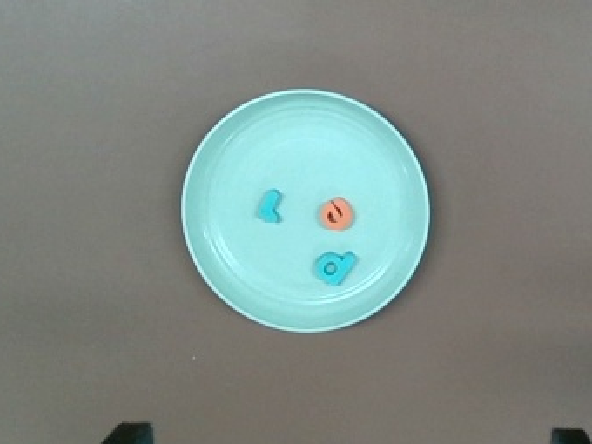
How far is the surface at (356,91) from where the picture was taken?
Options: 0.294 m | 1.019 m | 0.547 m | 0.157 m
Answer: 0.547 m
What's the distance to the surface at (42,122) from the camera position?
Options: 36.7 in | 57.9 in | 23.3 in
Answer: 23.3 in
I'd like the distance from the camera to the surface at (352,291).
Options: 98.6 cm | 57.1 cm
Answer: 57.1 cm
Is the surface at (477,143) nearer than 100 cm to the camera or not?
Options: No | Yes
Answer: Yes
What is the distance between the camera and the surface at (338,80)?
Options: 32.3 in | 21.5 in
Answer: 21.5 in
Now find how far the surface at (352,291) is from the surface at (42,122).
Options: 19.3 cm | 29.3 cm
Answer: 29.3 cm
